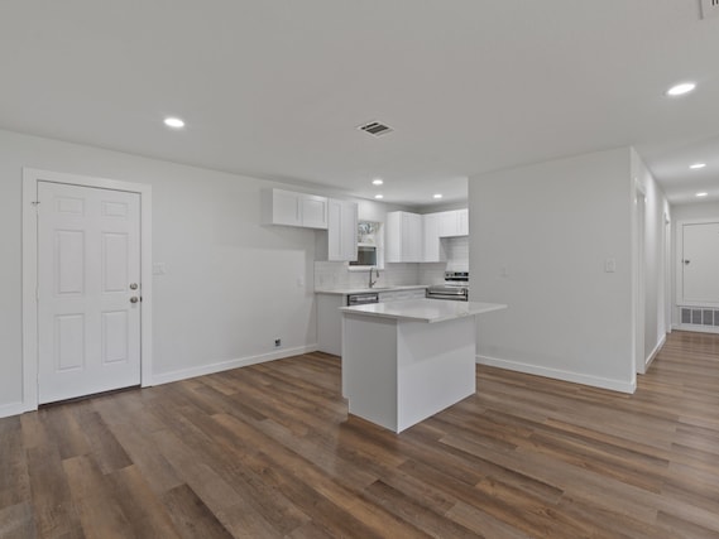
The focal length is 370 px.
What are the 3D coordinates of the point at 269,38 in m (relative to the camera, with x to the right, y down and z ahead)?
(-0.47, -1.21, 1.97)

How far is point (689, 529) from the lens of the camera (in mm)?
1769

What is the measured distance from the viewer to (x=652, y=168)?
178 inches

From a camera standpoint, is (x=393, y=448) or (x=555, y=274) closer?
(x=393, y=448)

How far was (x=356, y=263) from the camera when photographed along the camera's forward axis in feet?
21.5

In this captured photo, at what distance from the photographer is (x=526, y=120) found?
303cm

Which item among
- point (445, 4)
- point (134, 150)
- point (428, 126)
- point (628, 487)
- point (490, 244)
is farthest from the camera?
point (490, 244)

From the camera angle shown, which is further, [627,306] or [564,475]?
[627,306]

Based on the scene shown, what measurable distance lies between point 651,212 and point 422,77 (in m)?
4.26

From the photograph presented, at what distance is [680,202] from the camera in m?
6.94

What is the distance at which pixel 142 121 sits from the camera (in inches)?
121

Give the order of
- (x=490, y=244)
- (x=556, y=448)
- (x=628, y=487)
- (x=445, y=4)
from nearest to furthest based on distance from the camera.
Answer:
(x=445, y=4)
(x=628, y=487)
(x=556, y=448)
(x=490, y=244)

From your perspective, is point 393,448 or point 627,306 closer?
point 393,448

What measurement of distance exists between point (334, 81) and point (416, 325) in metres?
1.88

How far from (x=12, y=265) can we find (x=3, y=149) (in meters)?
1.01

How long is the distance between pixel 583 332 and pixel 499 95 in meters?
2.73

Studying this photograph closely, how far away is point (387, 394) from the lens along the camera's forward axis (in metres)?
2.94

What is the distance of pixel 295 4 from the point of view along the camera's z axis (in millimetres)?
1720

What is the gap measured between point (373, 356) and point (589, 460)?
1607 millimetres

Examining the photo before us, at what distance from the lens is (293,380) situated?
4.21 m

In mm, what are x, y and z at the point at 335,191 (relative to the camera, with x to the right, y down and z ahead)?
(-371, -1233, 5904)

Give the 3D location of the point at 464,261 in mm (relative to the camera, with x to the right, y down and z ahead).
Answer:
(2002, -144, 7104)

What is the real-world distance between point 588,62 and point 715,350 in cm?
557
